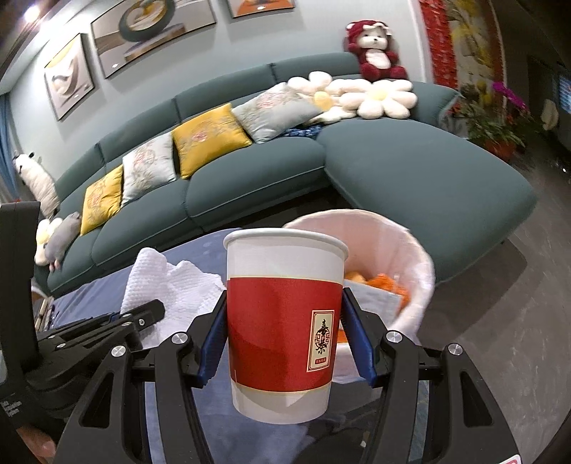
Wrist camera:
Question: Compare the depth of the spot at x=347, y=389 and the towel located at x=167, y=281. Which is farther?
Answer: the spot at x=347, y=389

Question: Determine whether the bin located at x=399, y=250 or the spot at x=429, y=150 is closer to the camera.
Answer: the bin located at x=399, y=250

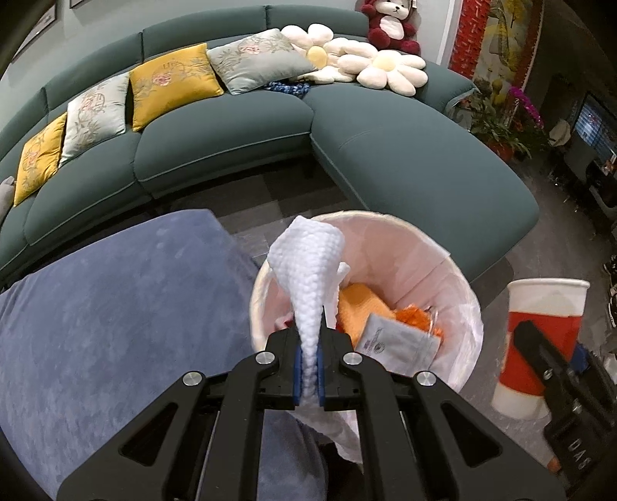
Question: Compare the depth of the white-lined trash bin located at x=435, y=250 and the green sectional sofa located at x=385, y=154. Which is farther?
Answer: the green sectional sofa

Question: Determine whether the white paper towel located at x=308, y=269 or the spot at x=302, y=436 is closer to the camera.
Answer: the white paper towel located at x=308, y=269

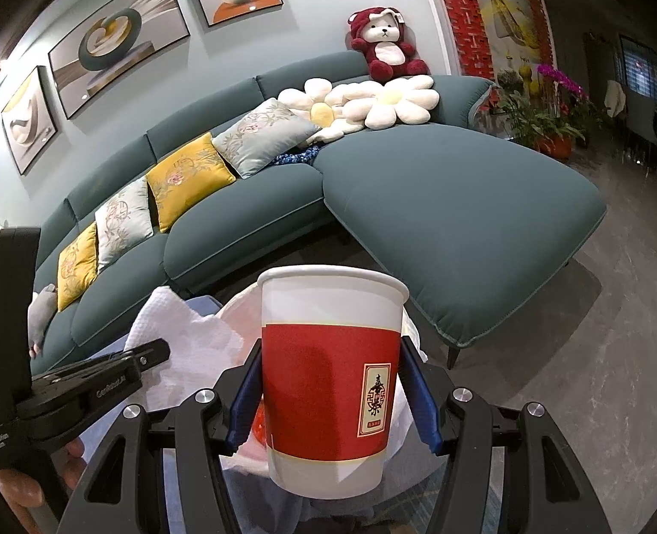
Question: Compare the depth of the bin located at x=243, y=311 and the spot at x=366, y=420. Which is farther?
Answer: the bin located at x=243, y=311

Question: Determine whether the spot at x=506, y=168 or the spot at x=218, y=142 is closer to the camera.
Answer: the spot at x=506, y=168

